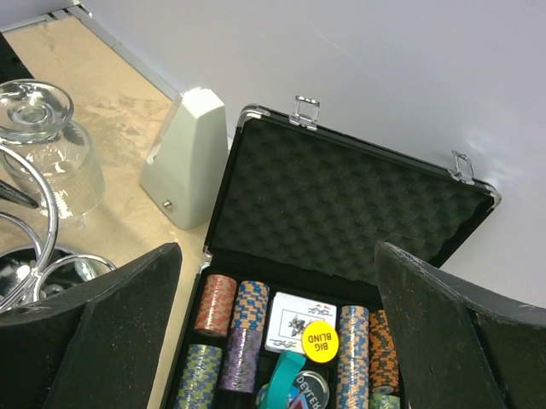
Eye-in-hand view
<question>please estimate depth for point <198, 323>
In m, please.</question>
<answer>about 0.390 metres</answer>
<question>Say the depth of point <22, 103>. In m, please.</question>
<answer>about 0.242 metres</answer>
<question>Is point <508, 138> nearer the camera than point <288, 327>, or is it the reverse?</question>
<answer>point <508, 138></answer>
